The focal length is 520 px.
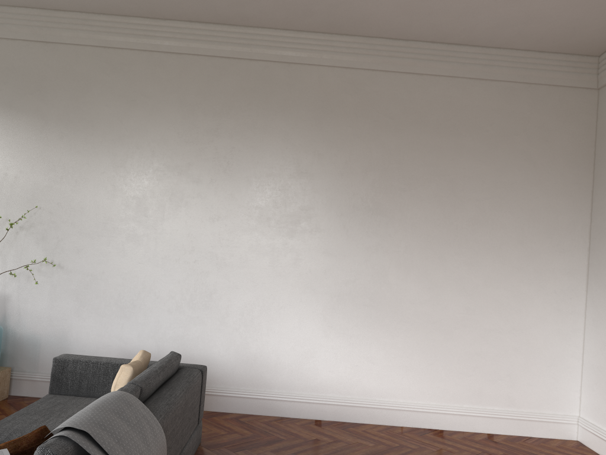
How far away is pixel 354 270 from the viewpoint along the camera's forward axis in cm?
543

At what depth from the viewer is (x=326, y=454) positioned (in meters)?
4.40

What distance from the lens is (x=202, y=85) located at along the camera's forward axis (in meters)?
5.49

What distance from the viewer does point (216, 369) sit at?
17.6 feet

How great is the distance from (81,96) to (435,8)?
11.9ft

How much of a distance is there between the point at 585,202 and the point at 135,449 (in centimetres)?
499

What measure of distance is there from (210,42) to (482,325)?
4.07 meters

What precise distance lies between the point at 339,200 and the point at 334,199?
6 cm

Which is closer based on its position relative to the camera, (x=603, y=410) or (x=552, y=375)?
(x=603, y=410)

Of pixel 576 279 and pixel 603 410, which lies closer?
pixel 603 410

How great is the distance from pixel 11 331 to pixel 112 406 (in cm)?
339

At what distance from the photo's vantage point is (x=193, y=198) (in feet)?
17.9

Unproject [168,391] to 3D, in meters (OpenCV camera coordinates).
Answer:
(-0.90, 1.02, 3.50)

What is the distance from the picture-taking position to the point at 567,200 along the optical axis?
5488 millimetres

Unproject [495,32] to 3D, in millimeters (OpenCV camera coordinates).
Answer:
(1902, -2038, 5180)

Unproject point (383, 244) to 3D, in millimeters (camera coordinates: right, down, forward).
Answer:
(833, 62, 5448)

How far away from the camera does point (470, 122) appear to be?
5.51 m

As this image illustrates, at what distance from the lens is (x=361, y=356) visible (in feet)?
17.7

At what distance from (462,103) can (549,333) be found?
2.55m

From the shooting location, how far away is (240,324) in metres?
5.39
